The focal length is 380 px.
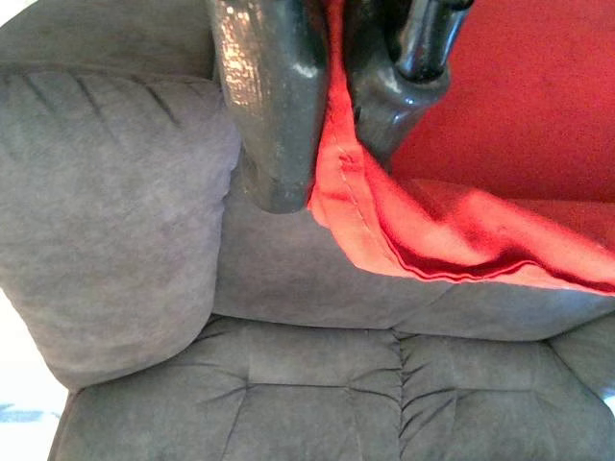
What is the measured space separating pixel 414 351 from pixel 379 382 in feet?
0.424

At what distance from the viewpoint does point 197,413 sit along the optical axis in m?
0.714

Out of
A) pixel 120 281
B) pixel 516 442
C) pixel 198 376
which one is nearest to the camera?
pixel 120 281

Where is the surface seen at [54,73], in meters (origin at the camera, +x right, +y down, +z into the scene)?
(-0.208, -0.126, 0.304)

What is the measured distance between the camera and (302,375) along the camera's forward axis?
0.813m

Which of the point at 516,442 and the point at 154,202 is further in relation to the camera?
the point at 516,442

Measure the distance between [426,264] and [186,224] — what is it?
15.65 inches

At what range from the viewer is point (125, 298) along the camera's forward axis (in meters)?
0.493

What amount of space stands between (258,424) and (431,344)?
0.465 m

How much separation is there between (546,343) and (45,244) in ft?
3.864

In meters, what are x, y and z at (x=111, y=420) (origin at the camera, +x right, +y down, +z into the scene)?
(-0.356, 0.344, 0.673)

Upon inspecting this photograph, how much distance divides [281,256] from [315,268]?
6.6 cm

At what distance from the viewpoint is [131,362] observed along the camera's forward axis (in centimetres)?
67.1

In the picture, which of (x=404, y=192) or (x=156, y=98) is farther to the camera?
(x=156, y=98)

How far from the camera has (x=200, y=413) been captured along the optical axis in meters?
0.716

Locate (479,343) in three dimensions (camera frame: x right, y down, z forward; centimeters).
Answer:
(44.0, 29.7, 97.4)

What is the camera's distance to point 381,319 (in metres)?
0.842

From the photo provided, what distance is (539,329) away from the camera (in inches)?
36.55

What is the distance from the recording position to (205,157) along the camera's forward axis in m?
0.380

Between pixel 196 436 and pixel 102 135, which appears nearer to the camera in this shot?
pixel 102 135

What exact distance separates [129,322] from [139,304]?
0.048 m

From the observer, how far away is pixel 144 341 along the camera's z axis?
61.5cm

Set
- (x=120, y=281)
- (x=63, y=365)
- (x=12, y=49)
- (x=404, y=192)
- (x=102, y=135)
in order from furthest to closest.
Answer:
(x=63, y=365), (x=120, y=281), (x=12, y=49), (x=102, y=135), (x=404, y=192)
